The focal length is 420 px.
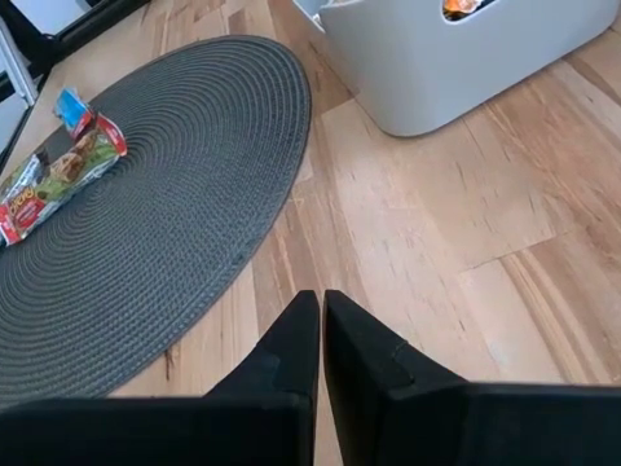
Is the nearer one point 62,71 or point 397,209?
point 397,209

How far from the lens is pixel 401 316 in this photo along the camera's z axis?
0.171m

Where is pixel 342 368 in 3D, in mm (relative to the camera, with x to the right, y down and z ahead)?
(6, 26, 80)

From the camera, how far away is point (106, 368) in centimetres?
21.8

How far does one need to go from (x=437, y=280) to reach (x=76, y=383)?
0.197 meters

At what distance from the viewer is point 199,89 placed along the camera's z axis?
1.177 ft

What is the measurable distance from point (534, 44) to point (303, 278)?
0.149m

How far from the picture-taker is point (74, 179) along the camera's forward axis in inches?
13.00

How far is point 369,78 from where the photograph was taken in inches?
7.73

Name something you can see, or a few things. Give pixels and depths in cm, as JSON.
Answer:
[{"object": "bench", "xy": [479, 259], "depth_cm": 17.2}]

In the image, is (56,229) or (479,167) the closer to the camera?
(479,167)

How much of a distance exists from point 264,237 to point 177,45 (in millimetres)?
323

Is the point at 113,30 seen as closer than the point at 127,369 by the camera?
No

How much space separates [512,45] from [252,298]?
16.5 centimetres

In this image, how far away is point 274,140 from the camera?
0.889 ft

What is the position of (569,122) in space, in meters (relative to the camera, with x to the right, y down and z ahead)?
(0.111, -0.048, 0.191)

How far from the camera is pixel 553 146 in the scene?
187 millimetres

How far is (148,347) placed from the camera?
215 millimetres
